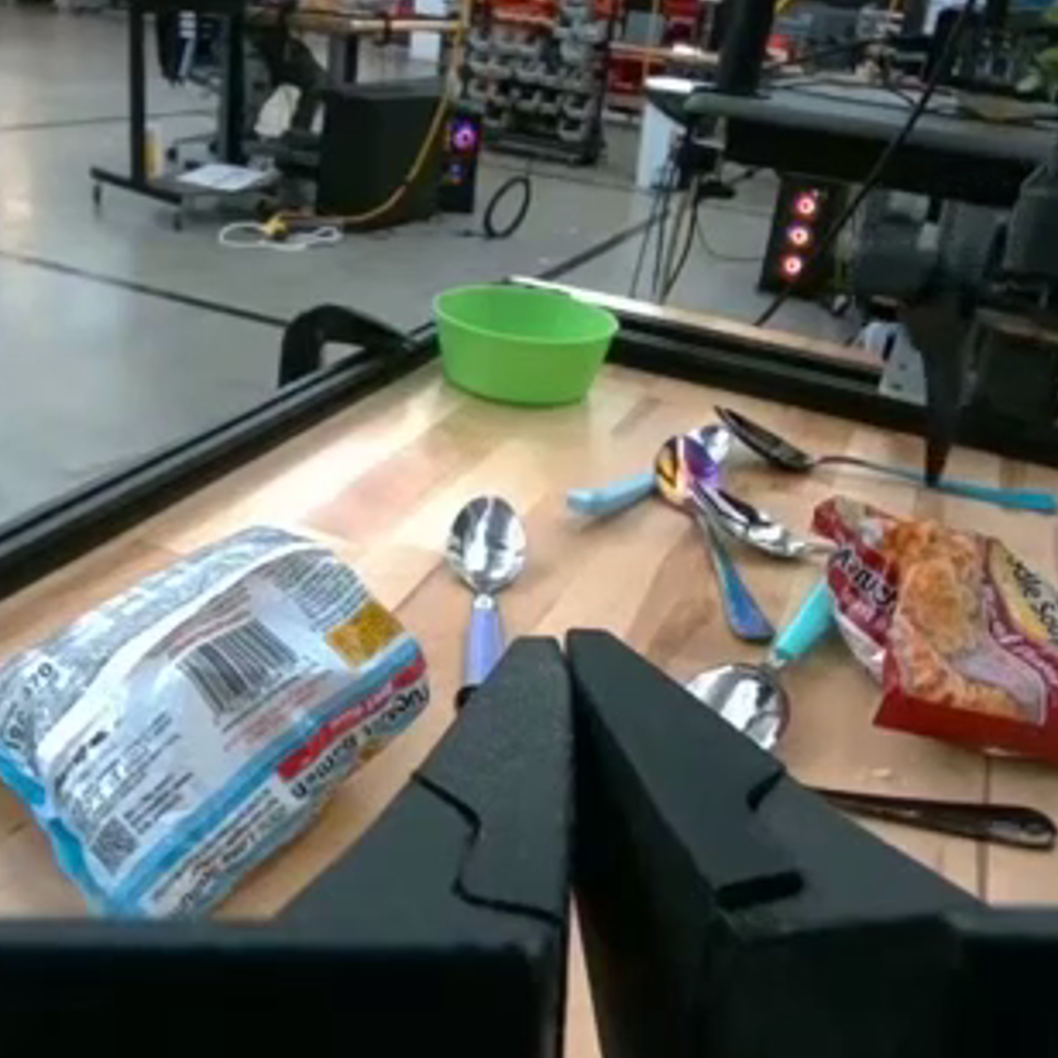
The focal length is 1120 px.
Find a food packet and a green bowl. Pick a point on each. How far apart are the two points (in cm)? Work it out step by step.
Food packet: pixel (187, 716), depth ≈ 30.1 cm
Green bowl: pixel (554, 334), depth ≈ 76.0 cm
Offset across the image ≈ 21.7 cm
Depth offset = 76.0 - 30.1 = 45.9 cm
Distance = sqrt(offset across the image^2 + depth offset^2) = sqrt(21.7^2 + 45.9^2) = 50.8 cm
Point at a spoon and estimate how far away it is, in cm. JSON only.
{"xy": [486, 527], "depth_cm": 50.5}
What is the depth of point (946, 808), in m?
0.375
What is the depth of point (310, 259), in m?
4.041
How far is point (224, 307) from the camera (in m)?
3.479
